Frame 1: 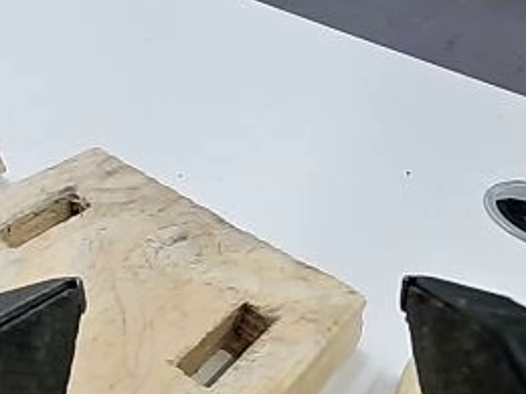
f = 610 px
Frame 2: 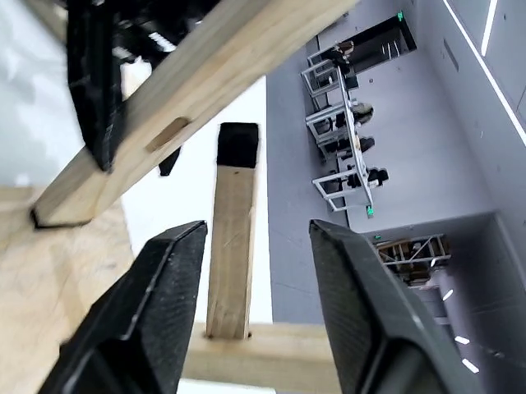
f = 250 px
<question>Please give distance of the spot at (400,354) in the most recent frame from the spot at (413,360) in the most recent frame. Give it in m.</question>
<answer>0.003</answer>
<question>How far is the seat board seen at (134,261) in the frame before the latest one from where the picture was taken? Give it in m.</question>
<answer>0.206</answer>
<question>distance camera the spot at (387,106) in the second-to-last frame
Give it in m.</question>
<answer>0.393</answer>
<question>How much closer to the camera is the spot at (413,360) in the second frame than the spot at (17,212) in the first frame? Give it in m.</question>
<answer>0.164</answer>
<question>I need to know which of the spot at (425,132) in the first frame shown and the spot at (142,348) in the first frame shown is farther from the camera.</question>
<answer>spot at (425,132) in the first frame shown</answer>
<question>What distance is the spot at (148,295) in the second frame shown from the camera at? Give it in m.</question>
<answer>0.059</answer>
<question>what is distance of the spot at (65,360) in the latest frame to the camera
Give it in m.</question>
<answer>0.055</answer>
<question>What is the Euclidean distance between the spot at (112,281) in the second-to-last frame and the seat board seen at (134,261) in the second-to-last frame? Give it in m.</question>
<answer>0.012</answer>
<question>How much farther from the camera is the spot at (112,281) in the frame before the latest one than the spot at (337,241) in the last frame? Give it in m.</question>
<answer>0.125</answer>
